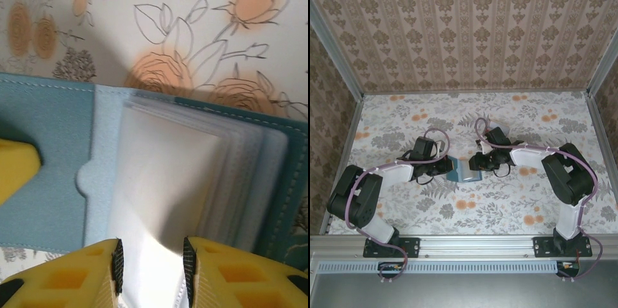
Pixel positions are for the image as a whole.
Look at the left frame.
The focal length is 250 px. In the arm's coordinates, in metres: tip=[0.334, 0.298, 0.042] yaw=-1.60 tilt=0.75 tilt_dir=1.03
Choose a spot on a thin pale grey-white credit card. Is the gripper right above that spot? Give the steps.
Thin pale grey-white credit card: at (158, 192)
Spot straight below the gripper: (165, 242)
Gap right in the picture ≈ -0.003 m
Gap up in the picture ≈ 0.020 m
Picture right, in the arm's axes = (cos(yaw), sin(yaw)) = (cos(-1.60), sin(-1.60)) = (-0.029, -1.000)
Picture up, in the arm's axes = (-sin(yaw), cos(yaw)) = (1.000, -0.029)
Move = gap right · picture right + gap up · picture up = -0.003 · (-0.029, -1.000) + 0.020 · (1.000, -0.029) = (0.020, 0.002) m
New position = tip + move = (0.334, 0.298) + (0.020, 0.002) = (0.354, 0.300) m
Length of the move = √(0.020² + 0.002²) = 0.02010 m
Lined up (within 0.02 m)? 0.02010 ≥ 0.02, so no
